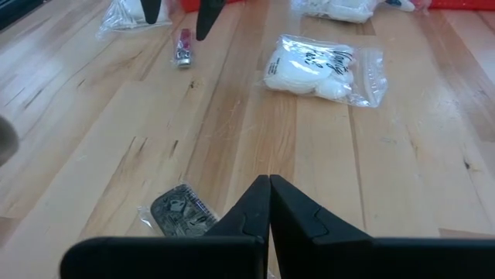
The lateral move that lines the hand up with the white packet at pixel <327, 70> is 59 mm right.
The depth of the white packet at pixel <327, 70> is 223 mm.
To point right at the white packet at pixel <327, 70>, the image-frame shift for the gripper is up.
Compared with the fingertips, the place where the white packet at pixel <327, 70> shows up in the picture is higher.
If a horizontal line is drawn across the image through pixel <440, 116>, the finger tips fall below it.
